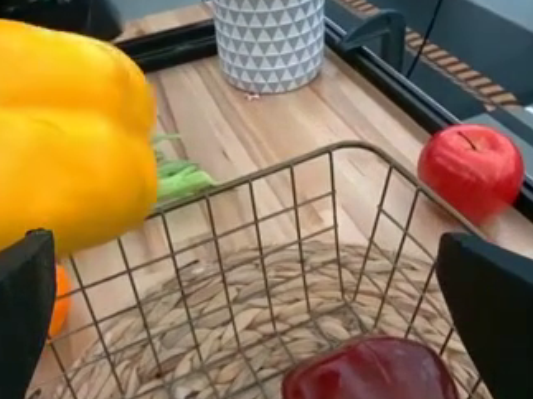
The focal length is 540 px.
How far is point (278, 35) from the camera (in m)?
0.590
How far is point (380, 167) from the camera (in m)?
0.519
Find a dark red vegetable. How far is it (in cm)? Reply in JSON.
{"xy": [368, 394], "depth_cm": 27.1}
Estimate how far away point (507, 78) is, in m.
2.039
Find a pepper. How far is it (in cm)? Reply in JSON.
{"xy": [28, 157], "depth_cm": 12.7}
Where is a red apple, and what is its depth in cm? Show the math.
Position in the image: (471, 165)
Endpoints: (435, 135), (514, 200)
Apparent size = √((514 - 435)² + (200 - 135)²) = 102 px
True size ≈ 7.9 cm
Distance = focal length × true size / apparent size = 540 × 7.9 / 102 = 41.8 cm
